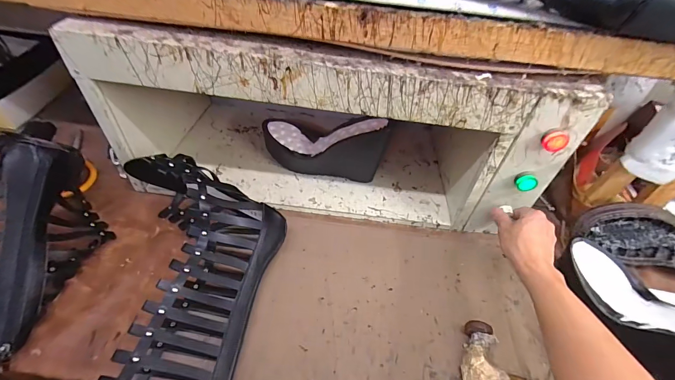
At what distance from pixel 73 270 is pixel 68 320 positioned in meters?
0.084

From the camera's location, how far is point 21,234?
0.417m

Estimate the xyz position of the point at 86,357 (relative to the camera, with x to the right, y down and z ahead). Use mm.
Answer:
(-311, 207, 403)

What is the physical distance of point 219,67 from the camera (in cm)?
40.2

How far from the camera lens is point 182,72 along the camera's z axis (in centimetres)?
40.8

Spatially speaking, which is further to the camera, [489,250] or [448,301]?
[489,250]

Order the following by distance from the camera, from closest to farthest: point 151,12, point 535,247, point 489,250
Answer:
point 151,12
point 535,247
point 489,250

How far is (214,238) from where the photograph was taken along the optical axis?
46.4 centimetres

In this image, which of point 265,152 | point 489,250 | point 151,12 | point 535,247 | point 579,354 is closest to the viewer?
point 579,354

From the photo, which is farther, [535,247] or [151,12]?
[535,247]

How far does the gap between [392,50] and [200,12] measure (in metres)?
0.232

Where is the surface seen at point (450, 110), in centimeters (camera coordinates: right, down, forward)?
(14.4, -10.1, 41.4)

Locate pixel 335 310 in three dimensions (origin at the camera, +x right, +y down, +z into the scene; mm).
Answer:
(-4, 174, 468)

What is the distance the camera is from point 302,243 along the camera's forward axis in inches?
21.19

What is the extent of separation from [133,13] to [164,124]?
0.801 ft

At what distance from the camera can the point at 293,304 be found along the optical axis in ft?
1.544

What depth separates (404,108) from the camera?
1.372 feet

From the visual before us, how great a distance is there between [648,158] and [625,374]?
0.304 metres

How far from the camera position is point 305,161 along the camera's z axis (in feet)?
1.964

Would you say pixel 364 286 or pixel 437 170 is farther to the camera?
pixel 437 170

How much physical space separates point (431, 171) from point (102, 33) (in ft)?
1.889

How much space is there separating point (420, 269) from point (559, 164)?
25.2 cm

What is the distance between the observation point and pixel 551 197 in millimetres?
638
